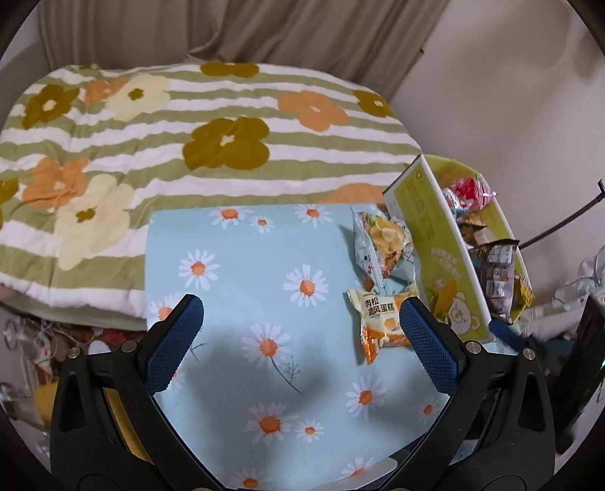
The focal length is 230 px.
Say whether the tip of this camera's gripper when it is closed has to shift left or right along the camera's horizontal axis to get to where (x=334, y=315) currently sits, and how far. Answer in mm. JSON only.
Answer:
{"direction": "right", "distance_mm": 45}

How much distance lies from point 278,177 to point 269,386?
538mm

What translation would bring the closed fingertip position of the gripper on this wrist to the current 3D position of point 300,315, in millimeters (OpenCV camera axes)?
(-3, 77, 168)

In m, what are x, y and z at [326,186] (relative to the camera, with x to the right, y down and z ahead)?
(0.069, -0.134, 0.674)

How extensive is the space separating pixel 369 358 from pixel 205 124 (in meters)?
0.78

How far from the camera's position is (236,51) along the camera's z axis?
0.88 meters

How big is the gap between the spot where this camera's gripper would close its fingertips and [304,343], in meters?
0.19

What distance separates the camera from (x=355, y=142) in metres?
0.84

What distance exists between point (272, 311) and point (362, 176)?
1.879ft

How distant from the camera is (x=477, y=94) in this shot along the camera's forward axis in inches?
28.60

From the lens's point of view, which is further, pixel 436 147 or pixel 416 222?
pixel 436 147

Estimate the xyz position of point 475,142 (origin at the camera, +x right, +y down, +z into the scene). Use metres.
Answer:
(0.816, -0.421, 0.816)

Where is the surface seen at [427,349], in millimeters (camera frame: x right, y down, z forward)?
(52, 49, 78)

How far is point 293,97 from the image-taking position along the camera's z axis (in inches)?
34.18

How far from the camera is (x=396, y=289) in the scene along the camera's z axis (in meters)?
0.36

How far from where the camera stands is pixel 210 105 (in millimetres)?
721

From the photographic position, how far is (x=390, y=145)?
892 mm

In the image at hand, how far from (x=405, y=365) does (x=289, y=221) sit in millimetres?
302

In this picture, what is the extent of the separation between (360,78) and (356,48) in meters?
0.22

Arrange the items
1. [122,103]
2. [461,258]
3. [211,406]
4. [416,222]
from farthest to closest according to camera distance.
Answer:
[122,103]
[416,222]
[461,258]
[211,406]

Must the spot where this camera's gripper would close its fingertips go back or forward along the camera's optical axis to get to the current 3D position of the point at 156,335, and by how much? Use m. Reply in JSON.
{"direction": "back", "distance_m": 0.061}

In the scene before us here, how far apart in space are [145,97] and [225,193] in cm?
59.2

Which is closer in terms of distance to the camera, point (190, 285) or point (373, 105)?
point (190, 285)

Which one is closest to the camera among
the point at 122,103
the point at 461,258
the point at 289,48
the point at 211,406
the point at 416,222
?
the point at 211,406

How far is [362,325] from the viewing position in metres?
0.28

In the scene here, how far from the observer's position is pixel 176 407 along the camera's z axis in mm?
188

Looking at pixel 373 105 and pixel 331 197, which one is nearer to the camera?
pixel 331 197
